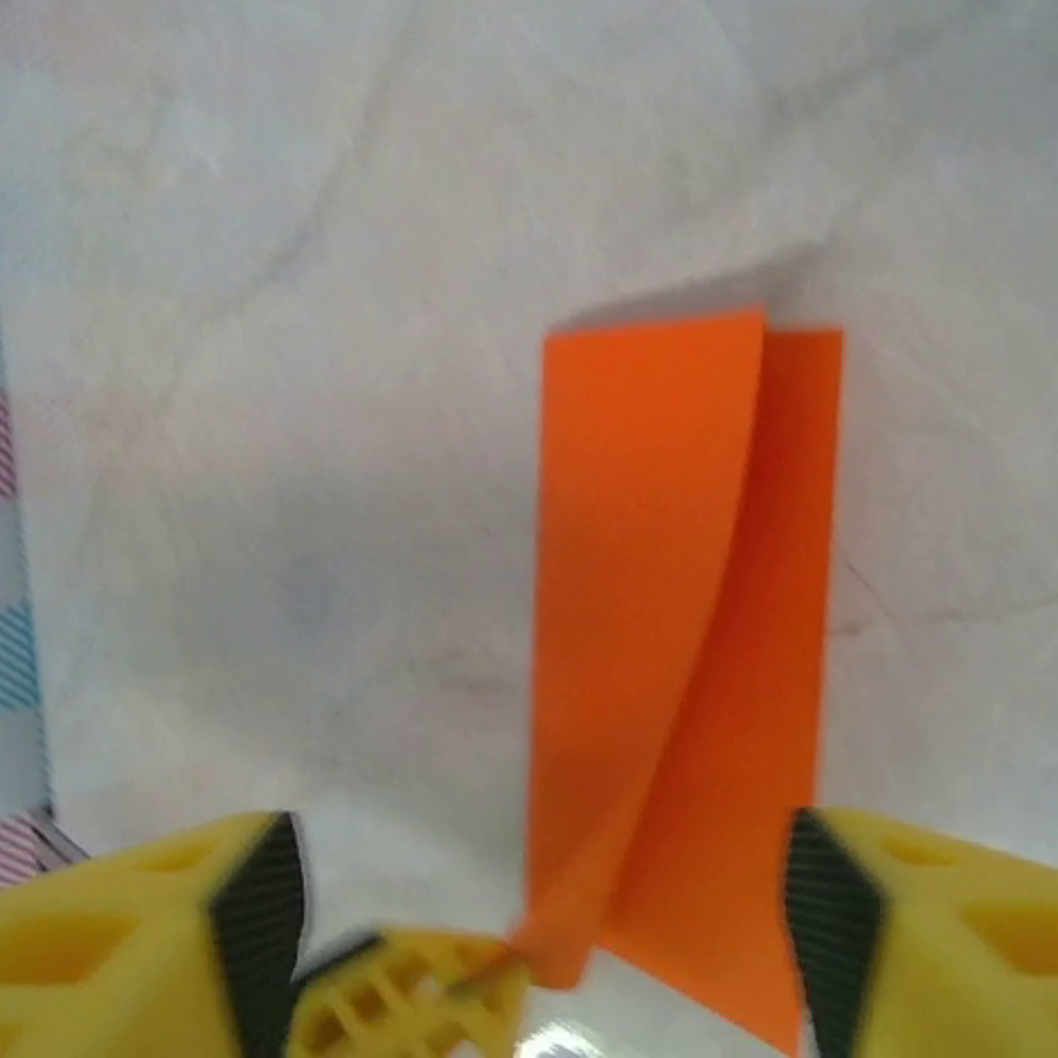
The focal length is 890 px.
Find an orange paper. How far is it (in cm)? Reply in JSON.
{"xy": [687, 433], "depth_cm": 23.3}
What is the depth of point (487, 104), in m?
0.273
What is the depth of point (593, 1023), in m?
0.284
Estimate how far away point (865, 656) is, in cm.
20.5
